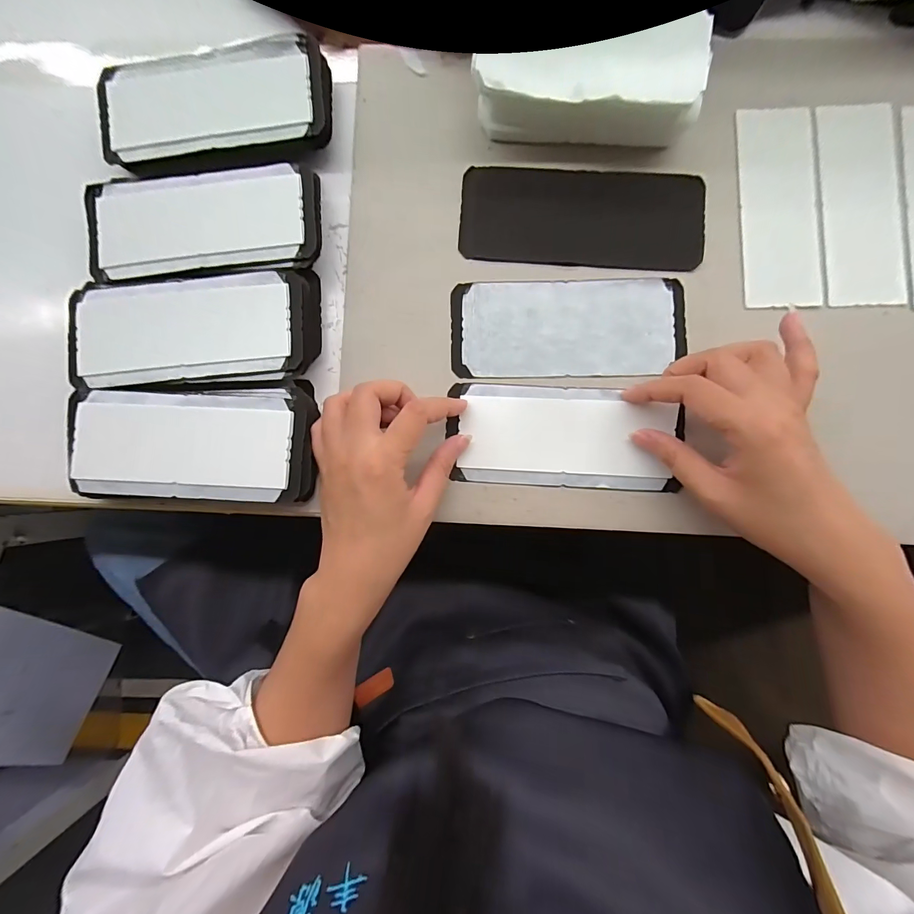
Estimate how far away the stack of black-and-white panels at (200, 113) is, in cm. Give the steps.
Edge pixels: (99, 125), (332, 91)
Actual span ≈ 17.3 cm
Span in the image = √((332 - 99)² + (125 - 91)²) = 235 px
Focal length ≈ 400 px
Depth = focal length × actual span / span in the image = 400 × 17.3 / 235 = 29.4 cm
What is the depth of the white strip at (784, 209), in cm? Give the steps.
Edge pixels: (773, 109), (784, 308)
Actual span ≈ 14.2 cm
Span in the image = √((784 - 773)² + (308 - 109)²) = 199 px
Depth = focal length × actual span / span in the image = 400 × 14.2 / 199 = 28.5 cm
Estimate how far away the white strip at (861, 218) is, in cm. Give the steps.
Edge pixels: (853, 104), (868, 306)
Actual span ≈ 14.4 cm
Span in the image = √((868 - 853)² + (306 - 104)²) = 203 px
Depth = focal length × actual span / span in the image = 400 × 14.4 / 203 = 28.4 cm
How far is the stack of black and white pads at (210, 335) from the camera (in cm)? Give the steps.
Edge pixels: (68, 337), (322, 320)
Actual span ≈ 18.1 cm
Span in the image = √((322 - 68)² + (337 - 320)²) = 255 px
Depth = focal length × actual span / span in the image = 400 × 18.1 / 255 = 28.4 cm
